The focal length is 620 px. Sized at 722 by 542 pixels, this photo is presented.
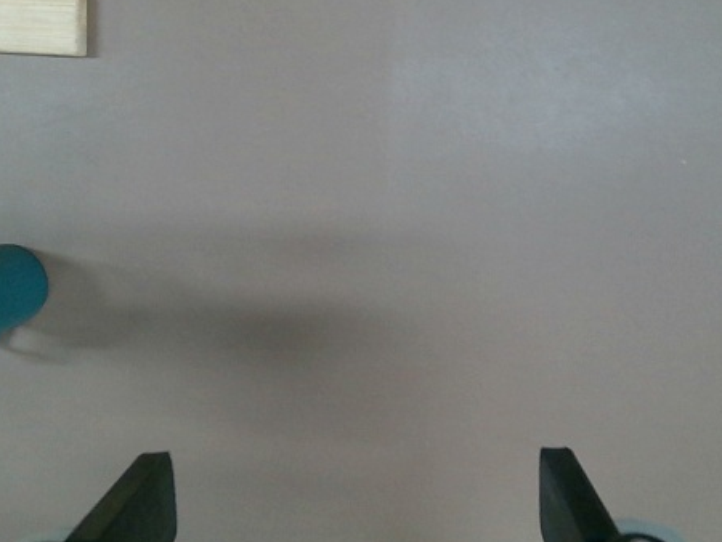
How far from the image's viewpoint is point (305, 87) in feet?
1.781

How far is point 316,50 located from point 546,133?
214mm

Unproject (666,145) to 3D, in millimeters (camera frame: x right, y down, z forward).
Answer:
(268, -110, 522)

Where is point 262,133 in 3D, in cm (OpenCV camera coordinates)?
(-8.8, -12.3, 55.5)

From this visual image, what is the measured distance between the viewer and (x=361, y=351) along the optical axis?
0.588 metres

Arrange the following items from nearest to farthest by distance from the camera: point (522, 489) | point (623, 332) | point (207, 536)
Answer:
point (623, 332) < point (522, 489) < point (207, 536)

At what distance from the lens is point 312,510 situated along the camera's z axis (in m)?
0.626

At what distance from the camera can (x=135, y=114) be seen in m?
0.562

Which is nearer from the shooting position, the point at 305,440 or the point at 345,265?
the point at 345,265

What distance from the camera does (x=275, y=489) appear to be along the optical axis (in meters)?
0.625

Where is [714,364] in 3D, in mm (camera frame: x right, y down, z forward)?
(327, 87, 557)

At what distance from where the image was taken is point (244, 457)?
621mm

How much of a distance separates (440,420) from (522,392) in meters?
0.082

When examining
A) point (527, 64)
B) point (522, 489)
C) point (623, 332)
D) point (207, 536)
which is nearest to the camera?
point (527, 64)

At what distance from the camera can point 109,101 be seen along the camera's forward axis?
56.2 cm

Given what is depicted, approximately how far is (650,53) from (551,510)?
48.4cm

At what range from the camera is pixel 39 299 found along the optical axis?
1.947 feet

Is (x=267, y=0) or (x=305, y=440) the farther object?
(x=305, y=440)

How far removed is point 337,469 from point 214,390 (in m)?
0.141

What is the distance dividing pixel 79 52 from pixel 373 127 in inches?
10.41

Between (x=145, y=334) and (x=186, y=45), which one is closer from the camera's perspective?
(x=186, y=45)

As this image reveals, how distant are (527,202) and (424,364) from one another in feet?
0.581

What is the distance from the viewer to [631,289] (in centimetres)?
55.1
